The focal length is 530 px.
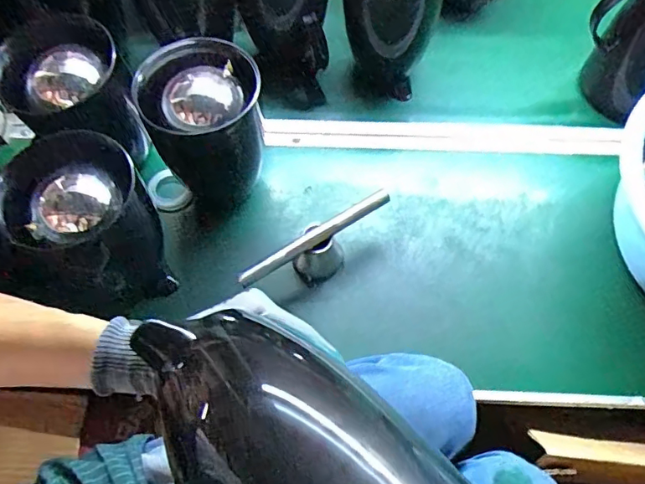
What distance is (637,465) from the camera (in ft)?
1.76

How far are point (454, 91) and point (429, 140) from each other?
0.308ft

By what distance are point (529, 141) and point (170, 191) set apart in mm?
490

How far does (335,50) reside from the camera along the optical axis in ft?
3.04

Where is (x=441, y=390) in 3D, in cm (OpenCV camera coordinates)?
(10.7, 13.4, 47.9)

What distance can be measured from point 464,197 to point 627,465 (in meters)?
0.35

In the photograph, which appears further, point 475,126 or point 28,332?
point 475,126

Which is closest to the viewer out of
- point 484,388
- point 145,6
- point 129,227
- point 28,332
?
point 28,332

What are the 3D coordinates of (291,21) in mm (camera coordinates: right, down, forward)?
(-43, -305, 737)

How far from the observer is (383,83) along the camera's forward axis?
0.75 metres

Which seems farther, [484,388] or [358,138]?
[358,138]

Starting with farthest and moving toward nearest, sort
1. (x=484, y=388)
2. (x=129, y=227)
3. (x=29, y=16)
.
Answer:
(x=29, y=16) → (x=484, y=388) → (x=129, y=227)

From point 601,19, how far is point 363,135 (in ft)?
1.08

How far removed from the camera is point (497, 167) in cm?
71.3

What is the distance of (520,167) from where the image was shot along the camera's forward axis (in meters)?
0.72

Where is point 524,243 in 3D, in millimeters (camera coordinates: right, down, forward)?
(254, 2, 667)

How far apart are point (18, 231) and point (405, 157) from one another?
1.554ft

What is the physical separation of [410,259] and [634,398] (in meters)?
0.29

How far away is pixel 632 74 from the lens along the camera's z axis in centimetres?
71.3

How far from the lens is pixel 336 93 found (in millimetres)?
768

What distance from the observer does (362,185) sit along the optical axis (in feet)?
2.30

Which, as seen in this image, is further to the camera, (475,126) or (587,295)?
(475,126)

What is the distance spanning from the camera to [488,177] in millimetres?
706
